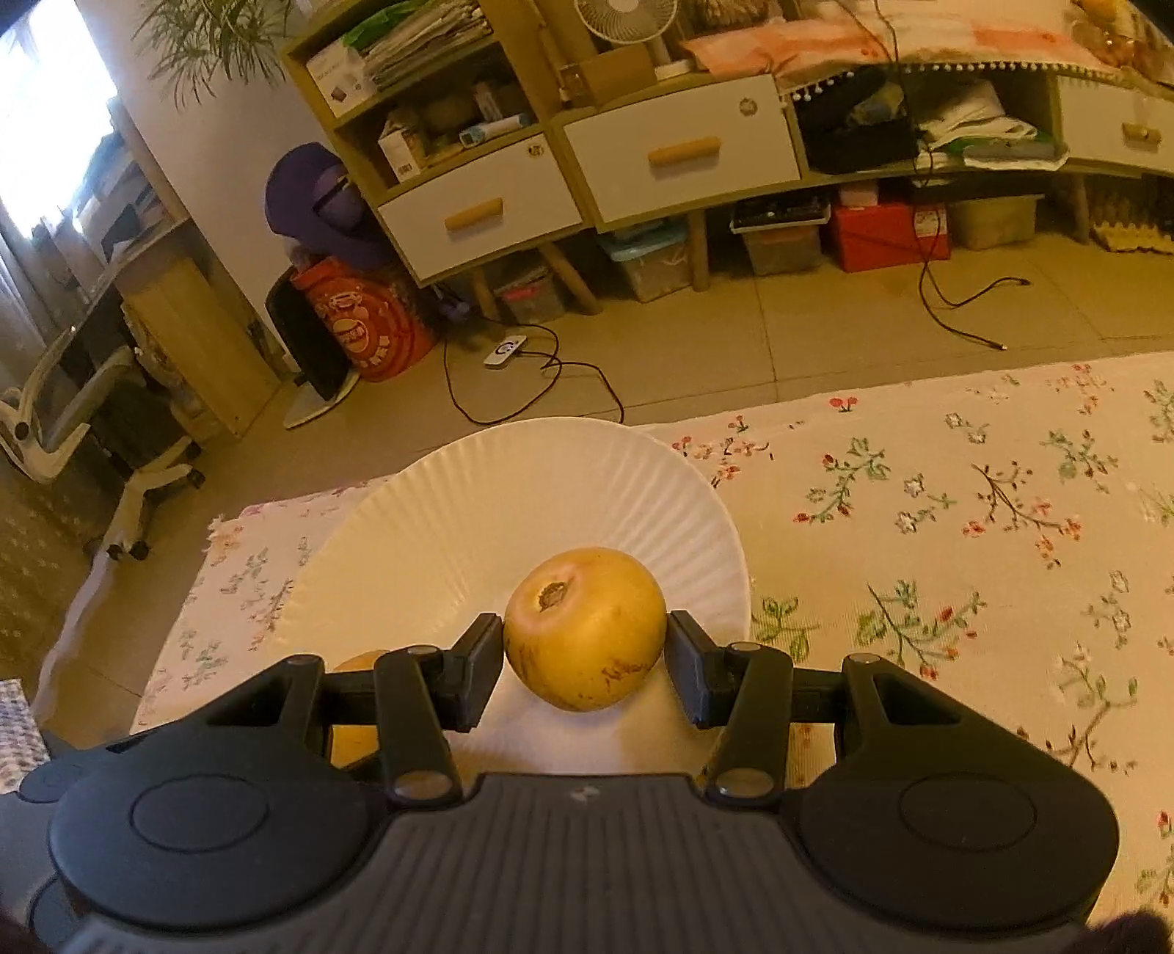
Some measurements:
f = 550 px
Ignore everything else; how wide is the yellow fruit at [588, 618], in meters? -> 0.046 m
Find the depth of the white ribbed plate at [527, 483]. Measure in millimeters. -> 249 mm
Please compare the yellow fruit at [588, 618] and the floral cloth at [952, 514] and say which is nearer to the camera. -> the yellow fruit
